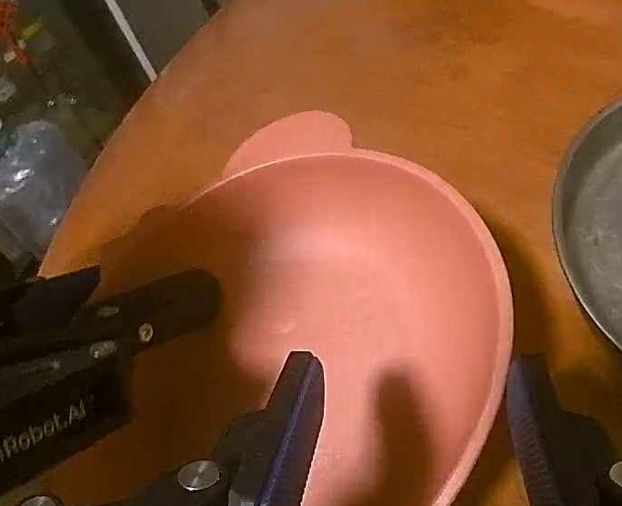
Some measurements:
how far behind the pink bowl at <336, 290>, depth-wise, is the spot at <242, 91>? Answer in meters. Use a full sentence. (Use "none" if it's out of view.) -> The front-to-back separation from the pink bowl at <336, 290> back to the spot at <242, 91> is 0.115 m.
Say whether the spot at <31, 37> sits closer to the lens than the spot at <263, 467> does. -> No.
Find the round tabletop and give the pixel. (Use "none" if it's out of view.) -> <428, 54>
